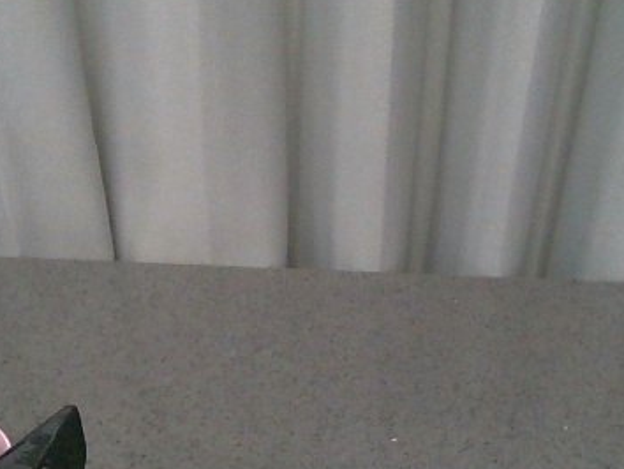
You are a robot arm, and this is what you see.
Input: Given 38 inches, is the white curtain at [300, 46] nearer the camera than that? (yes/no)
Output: yes
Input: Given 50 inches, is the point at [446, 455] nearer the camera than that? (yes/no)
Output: yes
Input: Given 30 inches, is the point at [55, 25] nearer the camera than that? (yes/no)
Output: yes
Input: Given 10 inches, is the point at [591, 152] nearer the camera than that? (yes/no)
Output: no
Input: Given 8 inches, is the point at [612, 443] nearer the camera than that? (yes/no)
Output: no
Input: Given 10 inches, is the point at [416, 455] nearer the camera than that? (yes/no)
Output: no
